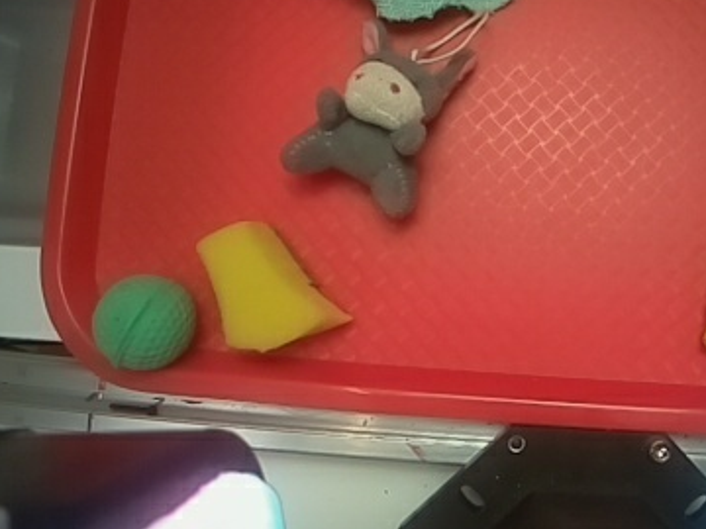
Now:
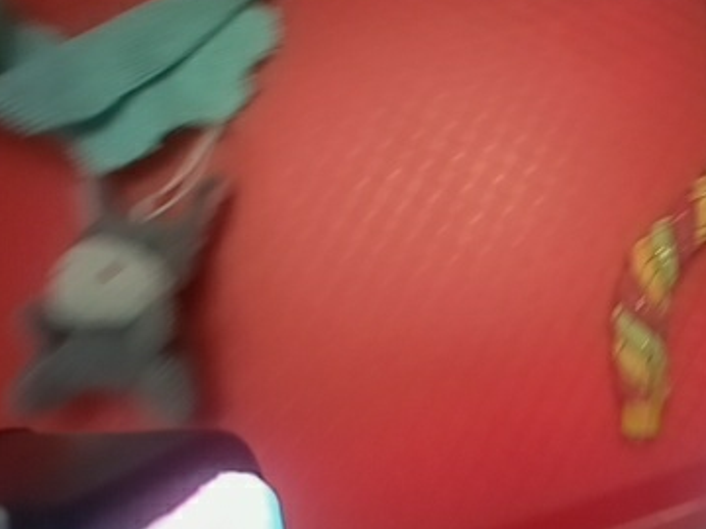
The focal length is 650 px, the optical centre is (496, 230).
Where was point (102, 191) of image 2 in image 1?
[383, 33]
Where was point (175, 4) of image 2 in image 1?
out of view
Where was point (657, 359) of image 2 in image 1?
out of view
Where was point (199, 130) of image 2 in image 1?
[462, 14]
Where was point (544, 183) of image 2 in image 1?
[705, 142]
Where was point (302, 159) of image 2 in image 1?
[533, 62]
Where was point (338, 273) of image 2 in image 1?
[531, 153]
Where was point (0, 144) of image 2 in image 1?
out of view
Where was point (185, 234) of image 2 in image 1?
[438, 84]
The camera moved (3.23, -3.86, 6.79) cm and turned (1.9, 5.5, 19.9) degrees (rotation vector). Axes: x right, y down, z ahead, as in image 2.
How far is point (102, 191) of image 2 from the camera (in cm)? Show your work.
In image 1: (383, 33)
Lens distortion: too large to triangulate
Estimated depth ≈ 22.2 cm
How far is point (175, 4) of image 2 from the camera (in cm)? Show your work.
In image 1: out of view, so can't triangulate
Estimated depth ≈ 23.0 cm
